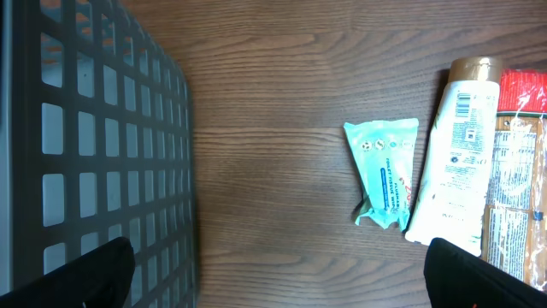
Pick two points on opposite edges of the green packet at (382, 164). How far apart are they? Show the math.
True size ≈ 12.1 cm
Endpoints: (380, 121), (387, 227)
Apparent size = √((387 − 380)² + (227 − 121)²) = 106 px
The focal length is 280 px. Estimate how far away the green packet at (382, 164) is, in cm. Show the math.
Depth = focal length × true size ÷ apparent size = 280 × 12.1 ÷ 106 = 32.0 cm
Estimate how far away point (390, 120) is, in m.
0.342
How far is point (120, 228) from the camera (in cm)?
19.2
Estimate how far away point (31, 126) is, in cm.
12.8
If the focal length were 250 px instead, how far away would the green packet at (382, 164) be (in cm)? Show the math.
Depth = focal length × true size ÷ apparent size = 250 × 12.1 ÷ 106 = 28.5 cm
